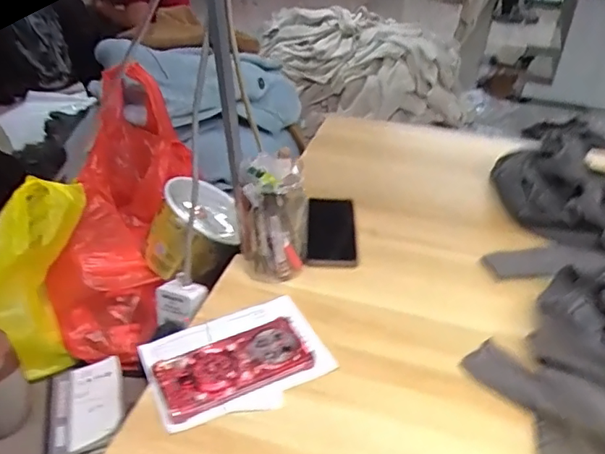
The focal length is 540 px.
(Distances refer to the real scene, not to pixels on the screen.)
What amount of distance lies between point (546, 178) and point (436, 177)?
23.8 cm

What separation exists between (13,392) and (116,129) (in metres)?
0.47

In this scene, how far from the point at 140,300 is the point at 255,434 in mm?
352

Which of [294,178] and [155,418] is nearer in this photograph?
[155,418]

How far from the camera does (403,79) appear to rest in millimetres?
2158

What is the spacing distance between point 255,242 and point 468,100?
7.192 feet

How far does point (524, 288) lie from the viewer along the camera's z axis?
707 millimetres

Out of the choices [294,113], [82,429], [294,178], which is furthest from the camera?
[294,113]

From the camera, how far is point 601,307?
60.7cm

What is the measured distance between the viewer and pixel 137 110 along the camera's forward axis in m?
0.98

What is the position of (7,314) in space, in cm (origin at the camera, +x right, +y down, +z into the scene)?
(-40.7, 12.1, 74.5)

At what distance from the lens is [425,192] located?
103.1 centimetres

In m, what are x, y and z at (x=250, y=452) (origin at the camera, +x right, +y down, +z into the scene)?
(-0.050, 0.216, 0.516)

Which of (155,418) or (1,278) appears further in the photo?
(1,278)

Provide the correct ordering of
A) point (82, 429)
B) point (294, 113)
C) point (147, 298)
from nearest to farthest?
point (82, 429) < point (147, 298) < point (294, 113)

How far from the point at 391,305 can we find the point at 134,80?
1.948ft

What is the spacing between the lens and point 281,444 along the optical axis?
20.64 inches

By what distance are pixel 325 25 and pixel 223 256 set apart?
187.2 centimetres

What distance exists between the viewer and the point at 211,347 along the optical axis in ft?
1.97

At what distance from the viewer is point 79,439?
69.4cm

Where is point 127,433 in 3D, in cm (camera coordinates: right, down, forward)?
(-17.1, 20.2, 52.8)

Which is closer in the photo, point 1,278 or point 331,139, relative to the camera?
point 1,278

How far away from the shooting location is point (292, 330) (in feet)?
2.07
